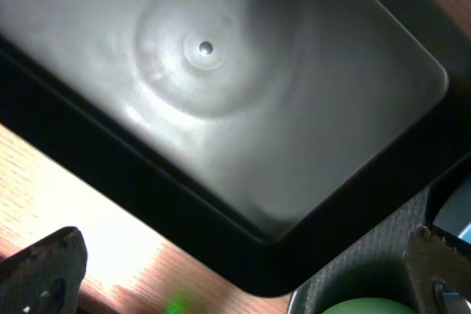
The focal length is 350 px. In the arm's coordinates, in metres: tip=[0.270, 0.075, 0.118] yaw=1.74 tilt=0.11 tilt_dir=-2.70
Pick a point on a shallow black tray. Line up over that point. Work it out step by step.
Shallow black tray: at (267, 264)
Where the gripper would land: (252, 103)
Error right in the picture ≈ 0.014 m
Error up in the picture ≈ -0.110 m
Picture right, in the arm's axes = (cos(yaw), sin(yaw)) = (cos(1.74), sin(1.74)) = (-0.168, 0.986)
Picture up, in the arm's axes = (-sin(yaw), cos(yaw)) = (-0.986, -0.168)
Move = error right · picture right + error up · picture up = 0.014 · (-0.168, 0.986) + (-0.110) · (-0.986, -0.168) = (0.106, 0.032) m
Target = tip + move = (0.270, 0.075) + (0.106, 0.032) = (0.376, 0.107) m
Length of the move = √(0.106² + 0.032²) = 0.111 m
Already lined up (within 0.02 m)? 0.111 ≥ 0.02, so no
